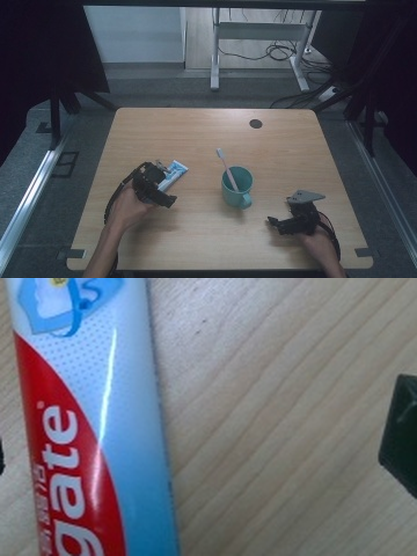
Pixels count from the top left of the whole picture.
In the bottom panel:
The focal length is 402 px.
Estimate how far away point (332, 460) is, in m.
0.132
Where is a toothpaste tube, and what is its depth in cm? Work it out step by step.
Location: (91, 415)
Opposite edges: (23, 400), (157, 386)
Size in pixels = √((157 - 23)² + (400 - 386)²) = 135 px
Real size ≈ 3.8 cm
Distance from the camera = focal length × real size / size in pixels = 402 × 3.8 / 135 = 11.3 cm
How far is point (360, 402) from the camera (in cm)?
13.4
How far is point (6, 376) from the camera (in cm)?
13.9
